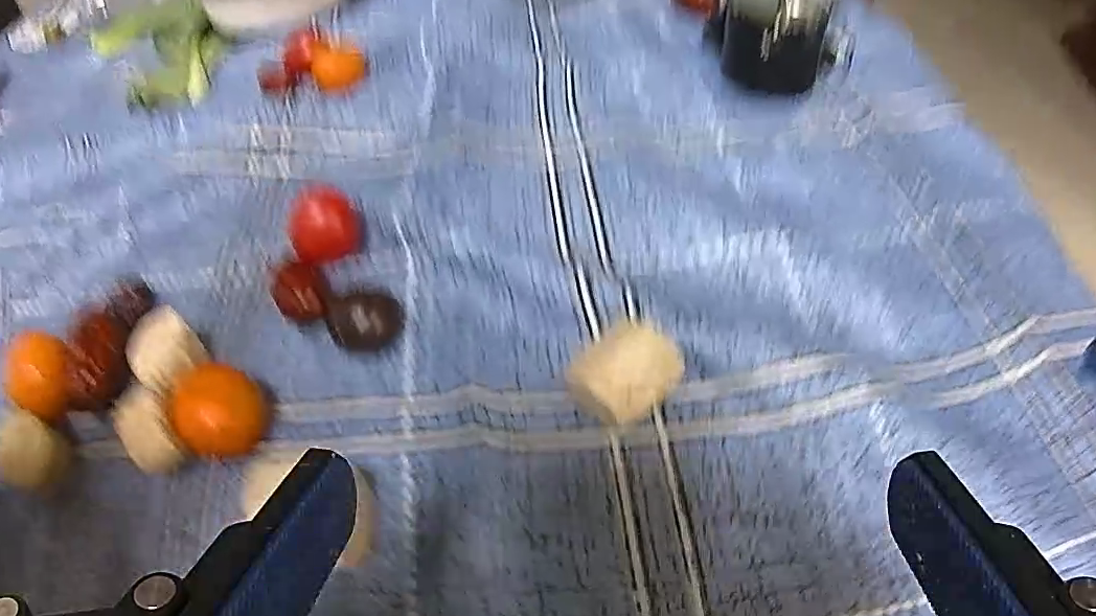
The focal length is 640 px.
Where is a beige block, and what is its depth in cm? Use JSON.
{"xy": [626, 370], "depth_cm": 19.6}
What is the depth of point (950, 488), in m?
0.088
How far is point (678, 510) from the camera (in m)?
0.186
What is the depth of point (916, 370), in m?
0.217
